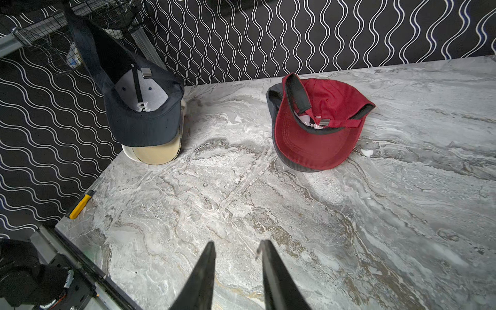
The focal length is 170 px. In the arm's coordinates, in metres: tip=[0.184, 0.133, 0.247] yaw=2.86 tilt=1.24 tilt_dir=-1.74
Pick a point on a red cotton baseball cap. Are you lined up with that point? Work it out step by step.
Red cotton baseball cap: at (323, 111)
Spot straight below the gripper: (290, 301)
Error right in the picture ≈ 0.145 m
Error up in the picture ≈ 0.338 m
Picture right, in the arm's axes = (cos(yaw), sin(yaw)) = (cos(2.86), sin(2.86)) = (-0.961, 0.278)
Picture up, in the arm's axes = (-sin(yaw), cos(yaw)) = (-0.278, -0.961)
Move = error right · picture right + error up · picture up = 0.145 · (-0.961, 0.278) + 0.338 · (-0.278, -0.961) = (-0.233, -0.285) m
New position = tip + move = (0.184, 0.133) + (-0.233, -0.285) = (-0.049, -0.152) m
Distance to move = √((-0.233)² + (-0.285)²) = 0.368 m
Lined up (within 0.02 m)? 0.368 ≥ 0.02, so no
